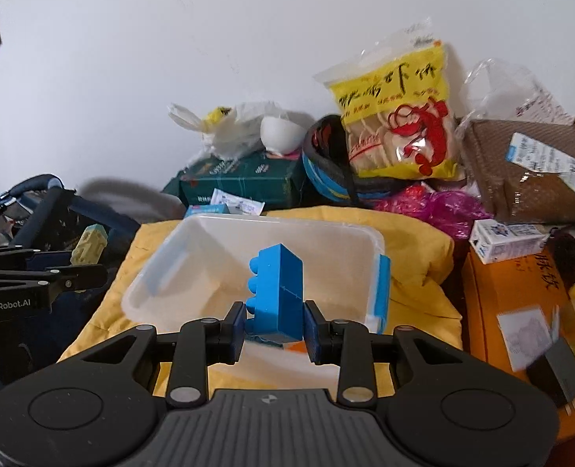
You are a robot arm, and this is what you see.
Between the point at [333, 328] and the point at [275, 169], the nearer to the camera turns out to be the point at [333, 328].
In terms of distance to the camera, between the point at [105, 319] and the point at [306, 41] the larger belongs to the point at [306, 41].
The point at [495, 332] is at a depth of 26 centimeters.
The point at [138, 17] has a depth from the camera of 53 centimeters.
From where the picture was taken, the point at [354, 85] is about 54 centimeters away.
Taking depth into account, the point at [105, 319] and the point at [306, 41] are 66 centimeters apart.
